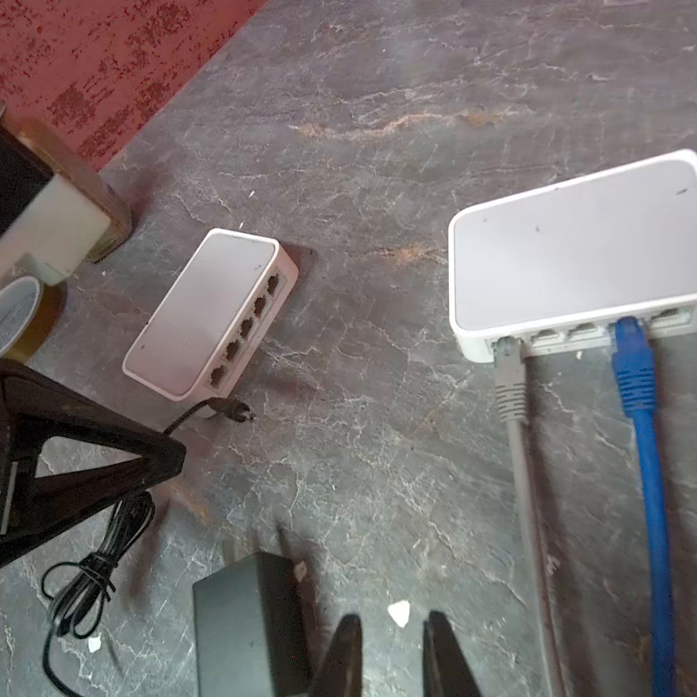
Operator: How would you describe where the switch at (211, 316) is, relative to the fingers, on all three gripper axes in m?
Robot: Should be 0.096 m left, 0.006 m up and 0.183 m forward.
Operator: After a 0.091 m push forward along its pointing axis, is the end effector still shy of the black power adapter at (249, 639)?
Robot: no
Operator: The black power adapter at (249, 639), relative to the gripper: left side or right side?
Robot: I'm going with left.
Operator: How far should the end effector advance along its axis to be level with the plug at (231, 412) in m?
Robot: Approximately 0.146 m.
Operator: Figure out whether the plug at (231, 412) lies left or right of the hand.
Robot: Left.
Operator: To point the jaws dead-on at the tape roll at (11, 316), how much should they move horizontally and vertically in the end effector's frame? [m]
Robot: In the gripper frame, pointing the fingers straight at the tape roll at (11, 316) calls for a shift of 0.305 m left and 0.031 m down.
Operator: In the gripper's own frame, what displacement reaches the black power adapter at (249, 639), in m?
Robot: Measured from the fingertips in the gripper's frame, the black power adapter at (249, 639) lies 0.049 m left, 0.066 m down and 0.047 m forward.
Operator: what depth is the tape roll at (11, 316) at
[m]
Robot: Its depth is about 0.370 m.
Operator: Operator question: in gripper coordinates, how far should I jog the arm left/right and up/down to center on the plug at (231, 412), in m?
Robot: To line the gripper up with the plug at (231, 412) in its own frame, it should move 0.079 m left and 0.032 m down.
